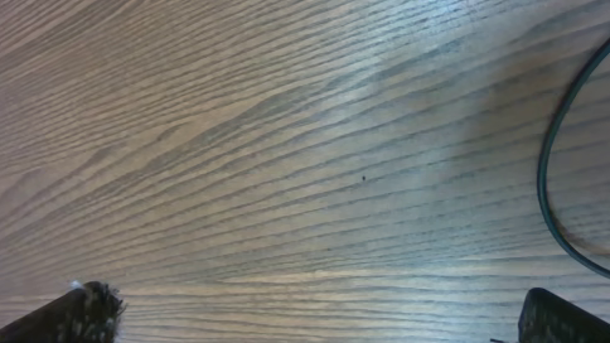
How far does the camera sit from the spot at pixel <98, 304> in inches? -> 3.6 inches
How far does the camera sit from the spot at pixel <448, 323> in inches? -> 9.8 inches
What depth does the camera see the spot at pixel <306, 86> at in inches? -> 9.3 inches
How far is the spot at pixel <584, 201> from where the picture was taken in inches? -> 7.7 inches
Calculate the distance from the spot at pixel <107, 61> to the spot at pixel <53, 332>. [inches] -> 10.0 inches
